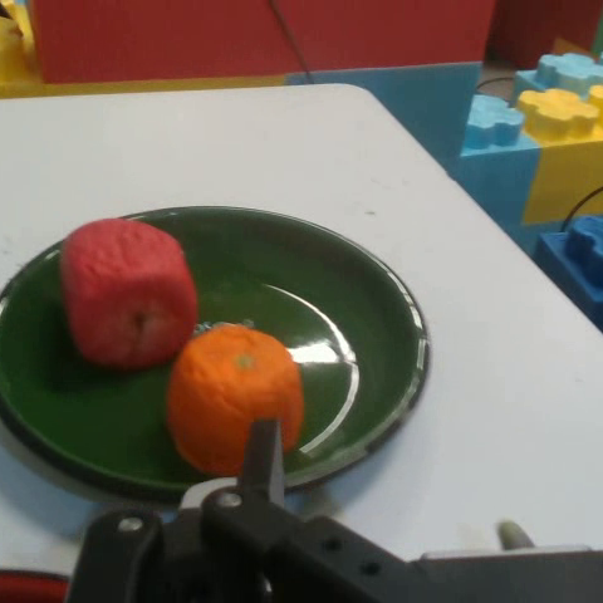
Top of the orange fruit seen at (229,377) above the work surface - 52 mm
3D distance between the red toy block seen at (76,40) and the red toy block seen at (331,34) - 315 mm
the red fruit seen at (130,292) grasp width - 63 mm
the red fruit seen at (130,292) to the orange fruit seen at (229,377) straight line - 74 mm
